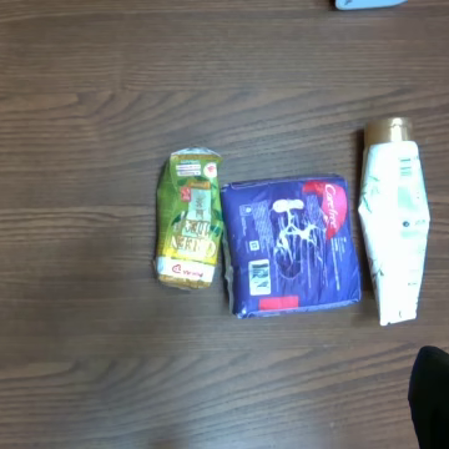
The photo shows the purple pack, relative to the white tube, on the left.
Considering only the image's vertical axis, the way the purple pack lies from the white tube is down.
